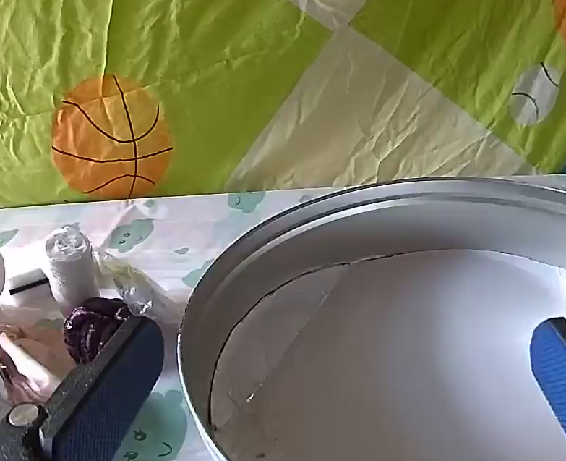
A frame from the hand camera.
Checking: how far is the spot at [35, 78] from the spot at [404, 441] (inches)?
18 in
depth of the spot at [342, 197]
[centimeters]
30 cm
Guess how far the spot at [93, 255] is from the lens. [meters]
0.29 m
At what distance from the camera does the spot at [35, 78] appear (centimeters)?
41 cm
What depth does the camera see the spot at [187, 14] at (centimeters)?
37 cm
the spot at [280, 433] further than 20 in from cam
no
